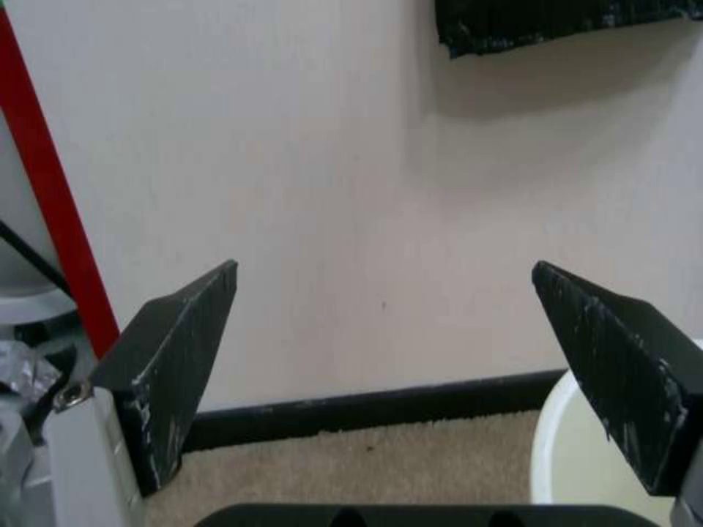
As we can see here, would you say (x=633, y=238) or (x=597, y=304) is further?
(x=633, y=238)

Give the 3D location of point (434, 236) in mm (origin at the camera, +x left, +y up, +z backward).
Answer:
(-101, 25, -437)

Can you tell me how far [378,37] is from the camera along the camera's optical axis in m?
0.356

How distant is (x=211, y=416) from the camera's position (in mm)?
520

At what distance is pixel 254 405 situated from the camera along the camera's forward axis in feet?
1.703

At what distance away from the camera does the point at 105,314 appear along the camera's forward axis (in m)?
0.598

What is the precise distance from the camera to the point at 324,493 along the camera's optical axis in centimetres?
46.6

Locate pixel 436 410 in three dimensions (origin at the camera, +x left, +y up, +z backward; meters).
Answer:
(-0.125, -0.163, -0.525)

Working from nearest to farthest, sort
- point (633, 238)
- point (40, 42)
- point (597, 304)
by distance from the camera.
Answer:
point (597, 304) < point (40, 42) < point (633, 238)

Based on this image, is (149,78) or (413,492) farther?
(413,492)

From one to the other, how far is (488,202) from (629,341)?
1.207ft

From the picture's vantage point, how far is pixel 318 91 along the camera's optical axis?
37.2 cm

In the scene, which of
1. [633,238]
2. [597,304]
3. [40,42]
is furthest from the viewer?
[633,238]

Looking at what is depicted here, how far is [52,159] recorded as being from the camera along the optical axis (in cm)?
51.2

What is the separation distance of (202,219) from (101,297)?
0.305 metres

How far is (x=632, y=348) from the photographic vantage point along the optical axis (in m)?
0.077

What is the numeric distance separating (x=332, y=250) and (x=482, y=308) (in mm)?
212

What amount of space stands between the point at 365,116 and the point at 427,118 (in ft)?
0.223

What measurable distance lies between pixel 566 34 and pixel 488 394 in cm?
36.8

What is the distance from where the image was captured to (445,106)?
38.3cm

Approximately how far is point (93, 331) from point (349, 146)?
541 millimetres

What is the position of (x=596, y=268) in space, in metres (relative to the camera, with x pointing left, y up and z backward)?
(-0.323, -0.005, -0.465)

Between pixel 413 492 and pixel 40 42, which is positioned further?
pixel 413 492
